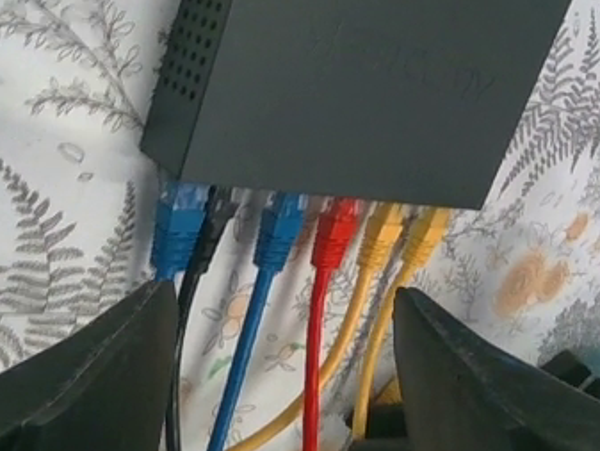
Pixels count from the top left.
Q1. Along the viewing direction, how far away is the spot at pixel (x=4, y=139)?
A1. Around 18.6 cm.

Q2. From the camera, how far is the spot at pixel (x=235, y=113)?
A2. Around 20.0 cm.

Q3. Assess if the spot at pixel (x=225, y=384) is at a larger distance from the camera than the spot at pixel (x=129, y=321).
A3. Yes.

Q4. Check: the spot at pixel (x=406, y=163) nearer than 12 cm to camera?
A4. No.

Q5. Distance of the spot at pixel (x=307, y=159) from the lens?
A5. Around 22.5 cm.

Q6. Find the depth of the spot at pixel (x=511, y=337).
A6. Around 44.5 cm.

